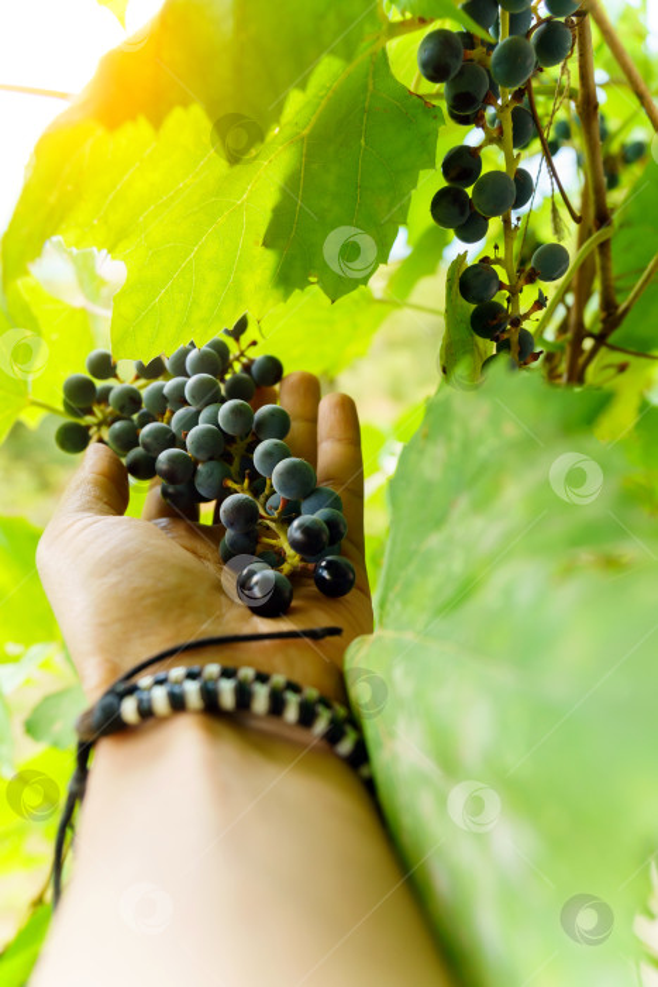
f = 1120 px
Please compute the straight-line distance between the bracelet cord at (216, 701) and the cluster of black grape at (217, 458). (Unit: centimeters) Reply in plain English.
Answer: From the bracelet cord at (216, 701) to the cluster of black grape at (217, 458) it is 7.4 cm.
please estimate depth for the cluster of black grape at (217, 458)
(Unit: centimeters) Reply in plain English.
Answer: From the lens, the cluster of black grape at (217, 458) is about 30.8 cm away.
The bracelet cord — real length (centimeters)? Reply in plain English.
Answer: The actual length of the bracelet cord is close to 6.3 cm.
From where this photo was taken, how far away is the bracelet cord (centimeters)? Reply in plain English.
Answer: The bracelet cord appears at a camera distance of 26.2 cm.
